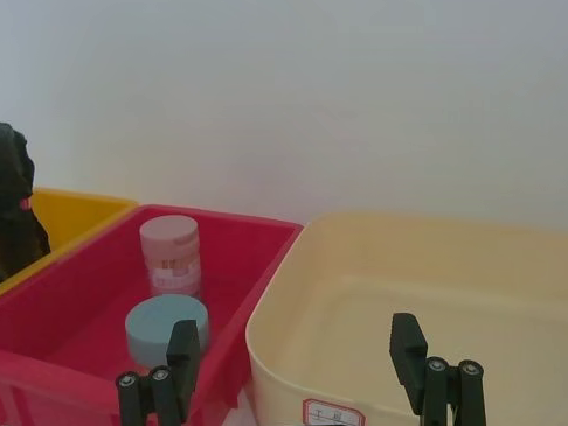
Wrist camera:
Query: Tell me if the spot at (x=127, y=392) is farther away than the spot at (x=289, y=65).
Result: No
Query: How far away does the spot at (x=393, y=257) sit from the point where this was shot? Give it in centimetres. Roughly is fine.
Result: 46 centimeters
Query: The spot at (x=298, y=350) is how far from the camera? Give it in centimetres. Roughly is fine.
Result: 38 centimeters
